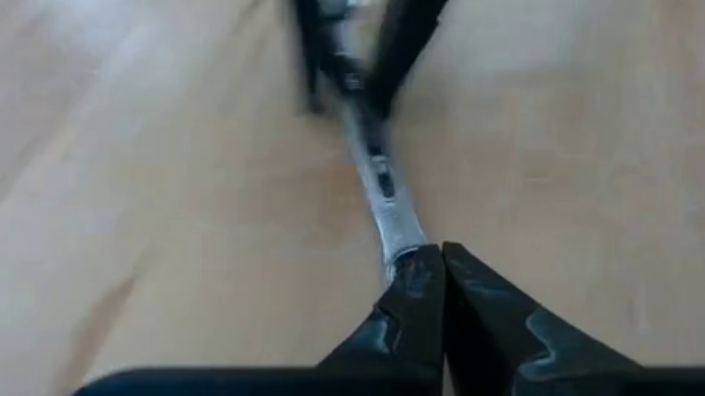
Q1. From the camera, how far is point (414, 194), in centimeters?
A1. ~11.6 cm

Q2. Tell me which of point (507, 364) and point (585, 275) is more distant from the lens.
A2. Point (585, 275)

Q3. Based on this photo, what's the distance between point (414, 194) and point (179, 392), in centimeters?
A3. ~8.6 cm

